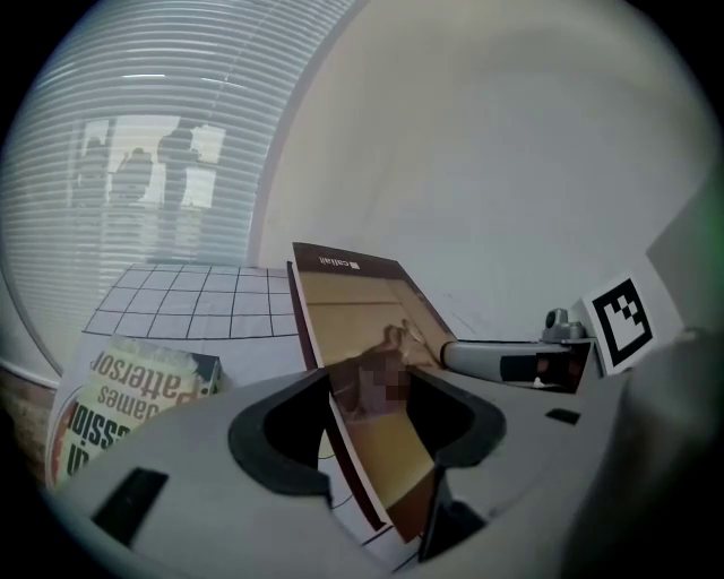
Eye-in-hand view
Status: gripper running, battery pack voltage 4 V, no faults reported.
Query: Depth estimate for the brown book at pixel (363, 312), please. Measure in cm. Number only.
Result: 12.2
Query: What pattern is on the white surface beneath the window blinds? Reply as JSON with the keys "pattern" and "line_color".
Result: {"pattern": "grid", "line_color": "black"}
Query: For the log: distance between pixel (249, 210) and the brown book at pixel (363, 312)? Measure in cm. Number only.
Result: 39.2
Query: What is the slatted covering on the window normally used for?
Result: Blocking light and giving privacy
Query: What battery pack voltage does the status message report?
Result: 4 V
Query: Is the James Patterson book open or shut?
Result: Shut
